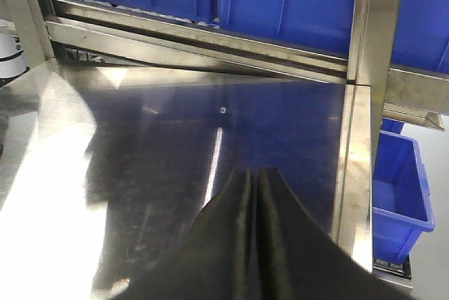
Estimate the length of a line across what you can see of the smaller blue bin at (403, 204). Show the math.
Physical size ≈ 38.3 cm
Endpoints: (403, 137), (403, 260)
Size in pixels = 260 - 137 = 123 px
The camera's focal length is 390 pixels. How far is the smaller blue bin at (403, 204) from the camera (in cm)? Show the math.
Distance from the camera = focal length * physical size / size in pixels = 390 * 38.3 / 123 = 121.4 cm
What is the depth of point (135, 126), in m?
0.555
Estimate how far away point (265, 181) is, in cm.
10.7
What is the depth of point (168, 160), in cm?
48.9
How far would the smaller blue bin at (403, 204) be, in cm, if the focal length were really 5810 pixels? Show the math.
Distance from the camera = focal length * physical size / size in pixels = 5810 * 38.3 / 123 = 1809.1 cm
